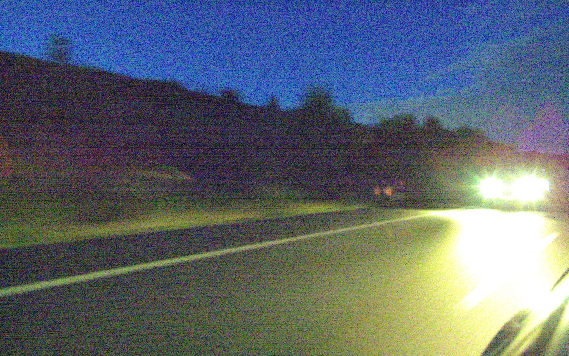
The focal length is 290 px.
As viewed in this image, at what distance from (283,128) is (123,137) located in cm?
1623

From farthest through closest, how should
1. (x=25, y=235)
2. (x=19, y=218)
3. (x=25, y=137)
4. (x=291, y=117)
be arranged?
(x=291, y=117) > (x=25, y=137) > (x=19, y=218) > (x=25, y=235)

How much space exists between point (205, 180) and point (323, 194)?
706 cm

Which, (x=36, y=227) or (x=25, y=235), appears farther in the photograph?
(x=36, y=227)

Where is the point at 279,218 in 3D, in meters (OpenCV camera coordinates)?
(-0.05, 1.43, 10.05)

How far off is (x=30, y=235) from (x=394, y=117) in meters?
64.4

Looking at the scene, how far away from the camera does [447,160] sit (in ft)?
135

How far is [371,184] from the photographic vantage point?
2308 cm

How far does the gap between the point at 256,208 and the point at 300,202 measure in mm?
1981

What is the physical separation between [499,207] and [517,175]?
7.75 feet

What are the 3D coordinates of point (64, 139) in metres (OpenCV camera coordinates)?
(-9.79, -1.54, 13.35)

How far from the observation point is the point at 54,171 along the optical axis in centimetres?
1163

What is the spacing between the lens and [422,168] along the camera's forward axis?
3125 cm

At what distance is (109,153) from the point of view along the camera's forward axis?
13775mm

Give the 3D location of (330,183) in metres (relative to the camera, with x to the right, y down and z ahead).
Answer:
(3.38, 0.58, 19.95)

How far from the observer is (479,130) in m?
49.0

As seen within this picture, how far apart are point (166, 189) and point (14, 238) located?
6281 millimetres

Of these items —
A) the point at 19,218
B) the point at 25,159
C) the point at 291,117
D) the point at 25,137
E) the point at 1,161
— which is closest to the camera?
the point at 19,218

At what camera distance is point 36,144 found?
12.6m

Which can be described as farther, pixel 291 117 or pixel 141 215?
pixel 291 117

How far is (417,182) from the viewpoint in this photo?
27663 mm

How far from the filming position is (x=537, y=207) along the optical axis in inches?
549

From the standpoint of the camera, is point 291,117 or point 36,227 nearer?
point 36,227
